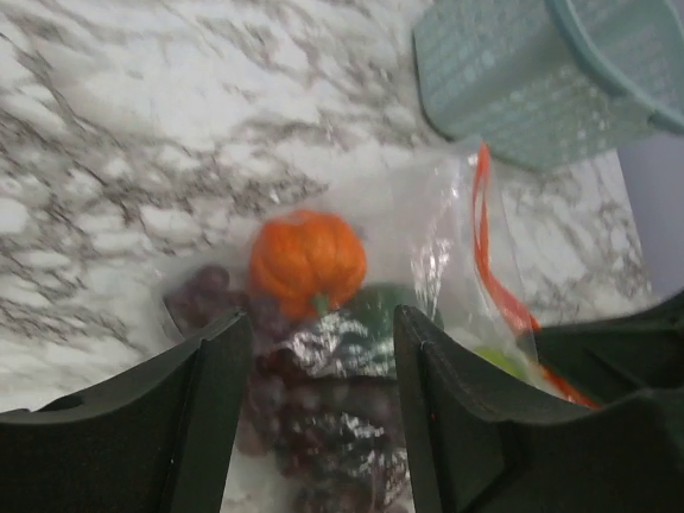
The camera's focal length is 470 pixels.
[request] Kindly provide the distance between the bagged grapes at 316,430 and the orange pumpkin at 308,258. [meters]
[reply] Roughly 0.095 m.
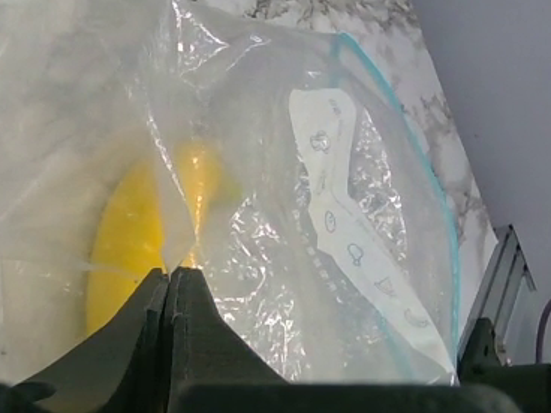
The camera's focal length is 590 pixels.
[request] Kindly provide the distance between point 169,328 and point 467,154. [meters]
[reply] Roughly 0.689 m.
